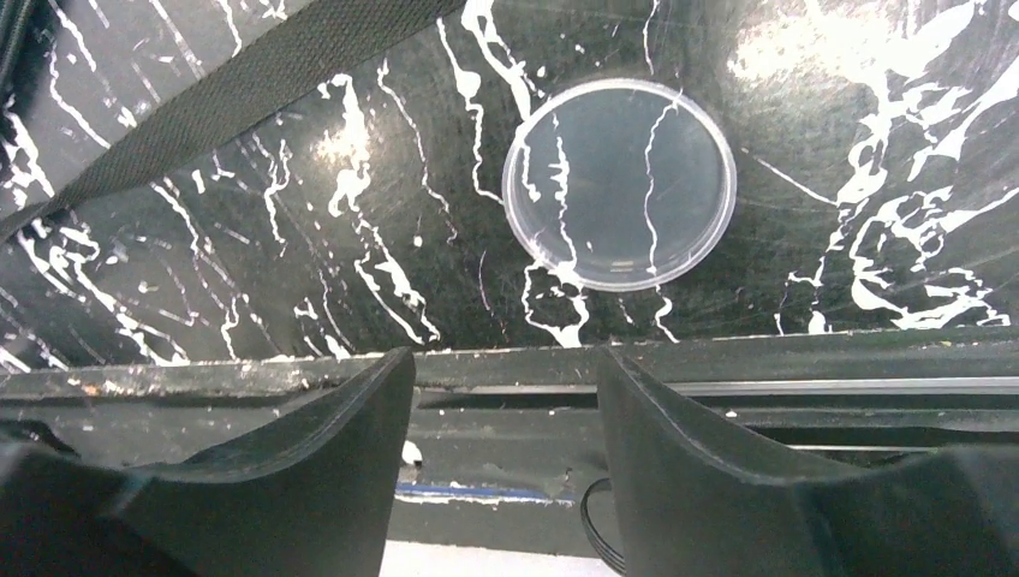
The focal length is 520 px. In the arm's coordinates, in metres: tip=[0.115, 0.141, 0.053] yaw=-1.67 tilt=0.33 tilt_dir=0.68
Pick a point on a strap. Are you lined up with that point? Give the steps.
Strap: at (341, 30)
Where the gripper would land: (535, 277)
Offset right in the picture ≈ -0.058 m
Offset up in the picture ≈ 0.078 m
Picture right, in the arm's axes = (cos(yaw), sin(yaw)) = (cos(-1.67), sin(-1.67)) = (-0.099, -0.995)
Picture up, in the arm's axes = (-sin(yaw), cos(yaw)) = (0.995, -0.099)
Move = offset right × picture right + offset up × picture up = -0.058 × (-0.099, -0.995) + 0.078 × (0.995, -0.099) = (0.083, 0.050) m
Target = tip + move = (0.115, 0.141) + (0.083, 0.050) = (0.198, 0.191) m
Length of the move = √(0.083² + 0.050²) = 0.097 m
Lined up (within 0.02 m)? 0.097 ≥ 0.02, so no
